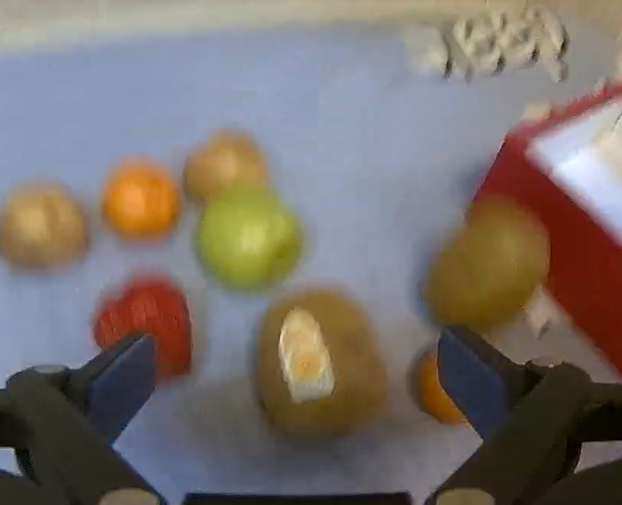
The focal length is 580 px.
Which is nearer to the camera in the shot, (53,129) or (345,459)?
(345,459)

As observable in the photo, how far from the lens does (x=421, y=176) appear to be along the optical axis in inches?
14.08

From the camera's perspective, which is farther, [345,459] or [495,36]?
[495,36]

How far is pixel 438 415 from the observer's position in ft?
0.832

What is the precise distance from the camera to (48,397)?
0.085 m

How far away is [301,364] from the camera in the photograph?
0.711 feet

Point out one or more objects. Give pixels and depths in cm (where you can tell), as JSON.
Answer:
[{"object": "blue mat", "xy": [356, 122], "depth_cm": 37.6}, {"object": "sticker", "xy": [321, 372], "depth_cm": 21.5}, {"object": "yellow-green fruit", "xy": [491, 264], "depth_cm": 24.8}, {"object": "red fruit", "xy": [148, 322]}, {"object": "green apple", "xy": [248, 236], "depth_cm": 25.9}]

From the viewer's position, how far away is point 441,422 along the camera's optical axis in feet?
0.834

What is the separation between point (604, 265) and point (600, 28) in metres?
0.328

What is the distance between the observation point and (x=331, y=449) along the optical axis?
23.6 cm

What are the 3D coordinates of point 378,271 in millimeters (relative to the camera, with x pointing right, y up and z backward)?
(36, -10, -304)

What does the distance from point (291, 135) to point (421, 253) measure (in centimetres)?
11.0

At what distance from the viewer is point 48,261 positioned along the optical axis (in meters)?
0.250

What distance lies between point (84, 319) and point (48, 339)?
2.0 centimetres

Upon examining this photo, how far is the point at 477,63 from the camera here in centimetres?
45.3

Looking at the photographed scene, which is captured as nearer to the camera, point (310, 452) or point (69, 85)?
point (310, 452)

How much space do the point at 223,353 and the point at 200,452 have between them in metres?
0.049

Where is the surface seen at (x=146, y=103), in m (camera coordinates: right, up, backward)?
(-0.102, 0.092, -0.339)
